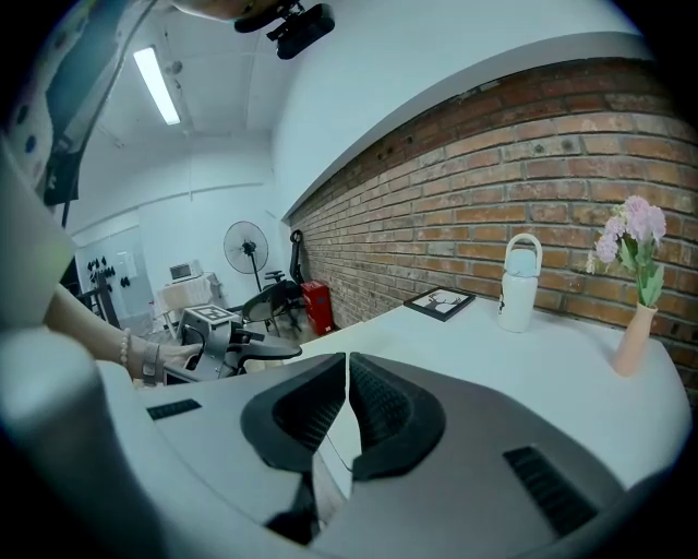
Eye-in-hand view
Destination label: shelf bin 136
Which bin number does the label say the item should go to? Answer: The item should go to shelf bin 136.
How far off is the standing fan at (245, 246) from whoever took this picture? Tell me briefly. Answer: The standing fan at (245, 246) has a depth from the camera of 220.0 centimetres.
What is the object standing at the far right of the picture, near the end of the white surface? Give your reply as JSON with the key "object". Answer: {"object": "vase of flowers"}
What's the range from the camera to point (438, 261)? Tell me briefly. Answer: Point (438, 261) sits 59.9 centimetres from the camera.
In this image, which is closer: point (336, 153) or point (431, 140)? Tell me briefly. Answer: For point (336, 153) versus point (431, 140), closer to the camera is point (431, 140).
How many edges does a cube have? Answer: A cube has 12 edges.
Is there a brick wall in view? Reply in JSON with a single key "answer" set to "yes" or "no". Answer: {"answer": "yes"}
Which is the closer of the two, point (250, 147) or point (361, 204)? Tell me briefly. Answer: Depth-wise, of point (250, 147) and point (361, 204), the nearer is point (361, 204).
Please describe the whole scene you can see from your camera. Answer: My gripper's dark jaws are in the foreground over a white tabletop, which holds a framed picture, a pale bottle with a loop handle and some flowers in a vase beside a brick wall. On the left, a person's arm with a bracelet reaches toward another gripper-like device. Farther back in the white room are a fan, an office chair and a red cabinet or box.
